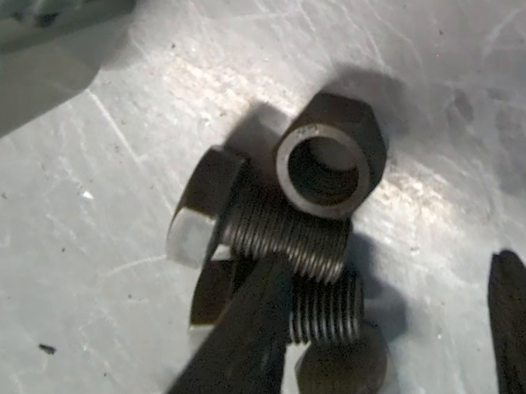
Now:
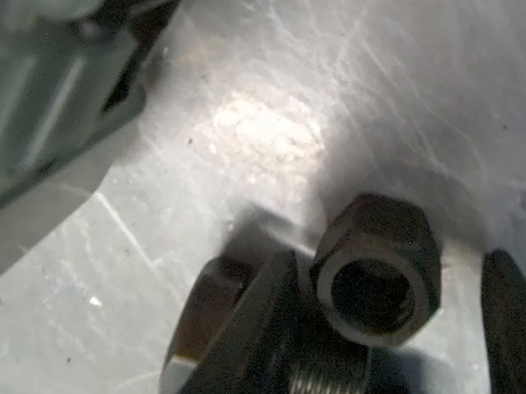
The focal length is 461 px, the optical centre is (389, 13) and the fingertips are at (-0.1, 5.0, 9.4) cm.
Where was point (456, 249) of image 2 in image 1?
[400, 143]
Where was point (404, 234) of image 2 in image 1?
[349, 116]
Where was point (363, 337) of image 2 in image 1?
[315, 207]
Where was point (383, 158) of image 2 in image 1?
[338, 60]
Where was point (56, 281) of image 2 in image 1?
[54, 176]
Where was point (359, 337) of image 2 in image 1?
[312, 208]
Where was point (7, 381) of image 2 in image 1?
[8, 271]
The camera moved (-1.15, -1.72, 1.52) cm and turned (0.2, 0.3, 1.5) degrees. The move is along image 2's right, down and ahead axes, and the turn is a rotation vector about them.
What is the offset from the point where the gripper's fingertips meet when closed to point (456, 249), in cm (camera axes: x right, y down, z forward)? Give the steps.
In image 1: (400, 143)
Lens distortion: small
Corrected for the turn = (400, 143) rotated by (-0.2, -0.3, -1.5) degrees = (401, 144)
Disparity in y = 144 - 249 = -105 px
Pixels from centre = 144 - 13 = 131 px
Depth = (focal length × move down - pixels from centre × move ahead) / disparity = (461 × (-1.72) - 131 × 1.52) / (-105) = (-792.92 - 199.12) / (-105) = -992.04 / (-105) = 9.4 cm
Right of the camera ≈ 1.4 cm
Down from the camera ≈ 4.5 cm
From the fingertips = (right, down, depth) - fingertips = (1.4, 4.5, 9.4) - (-0.1, 5.0, 9.4) = (1.5, -0.5, 0.0) cm
Between the fingers? yes
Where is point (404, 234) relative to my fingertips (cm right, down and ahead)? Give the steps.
In image 1: (349, 116)
Lens distortion: small
Corrected for the turn = (349, 116) rotated by (-0.2, -0.3, -1.5) degrees = (349, 119)
Disparity in y = 119 - 234 = -115 px
Pixels from centre = 119 - 13 = 106 px
Depth = (focal length × move down - pixels from centre × move ahead) / disparity = (461 × (-1.72) - 106 × 1.52) / (-115) = (-792.92 - 161.12) / (-115) = -954.04 / (-115) = 8.3 cm
Right of the camera ≈ 0.3 cm
Down from the camera ≈ 3.7 cm
From the fingertips = (right, down, depth) - fingertips = (0.3, 3.7, 8.3) - (-0.1, 5.0, 9.4) = (0.4, -1.3, -1.1) cm
Between the fingers? maybe
